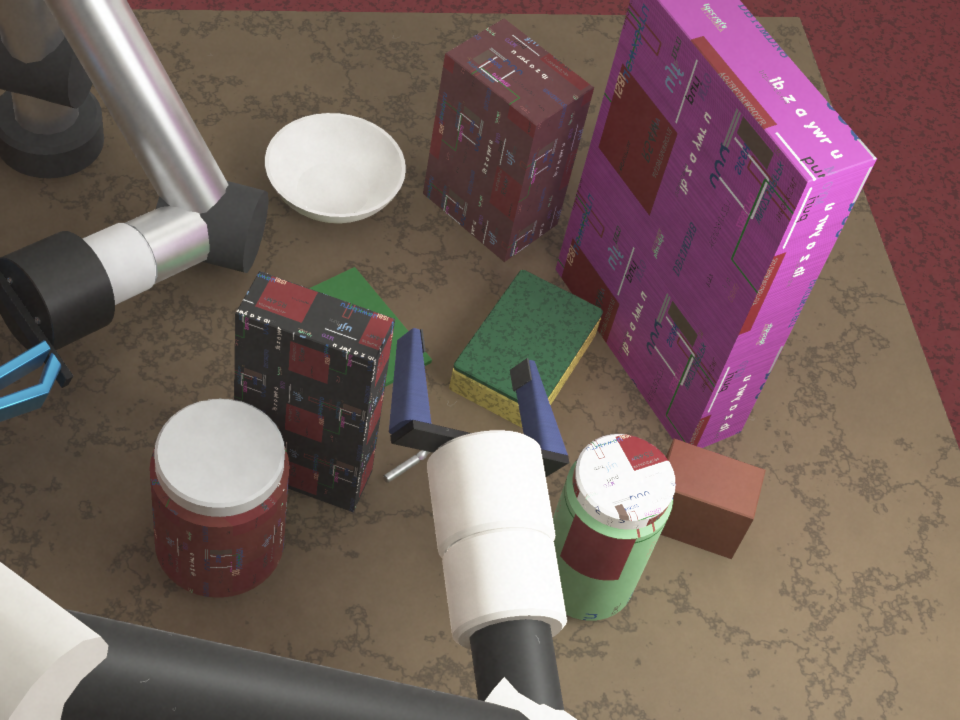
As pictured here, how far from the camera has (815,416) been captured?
119.0 cm

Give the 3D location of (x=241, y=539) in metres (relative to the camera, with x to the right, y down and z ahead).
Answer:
(-0.150, 0.113, 0.969)

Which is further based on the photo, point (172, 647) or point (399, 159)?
point (399, 159)

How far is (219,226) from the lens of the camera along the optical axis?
1.131 metres

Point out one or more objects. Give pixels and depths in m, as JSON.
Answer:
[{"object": "block", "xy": [711, 498], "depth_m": 1.061}, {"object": "box", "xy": [505, 138], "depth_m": 1.147}]

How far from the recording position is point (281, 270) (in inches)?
47.34

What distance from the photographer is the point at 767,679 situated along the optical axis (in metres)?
1.052

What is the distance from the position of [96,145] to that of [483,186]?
0.313 metres

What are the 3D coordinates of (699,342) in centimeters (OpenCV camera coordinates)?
(15.4, -1.2, 107.7)

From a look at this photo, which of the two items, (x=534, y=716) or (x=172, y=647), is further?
(x=534, y=716)

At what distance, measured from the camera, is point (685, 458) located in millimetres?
1078

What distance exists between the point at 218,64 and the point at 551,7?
1.575 metres

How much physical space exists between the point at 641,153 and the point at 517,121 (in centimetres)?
10.9

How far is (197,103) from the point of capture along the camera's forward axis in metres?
1.295

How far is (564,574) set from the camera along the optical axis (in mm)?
1019

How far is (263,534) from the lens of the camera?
98.2 centimetres

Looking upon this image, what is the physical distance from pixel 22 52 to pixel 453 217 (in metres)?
0.356

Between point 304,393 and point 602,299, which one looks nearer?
point 304,393
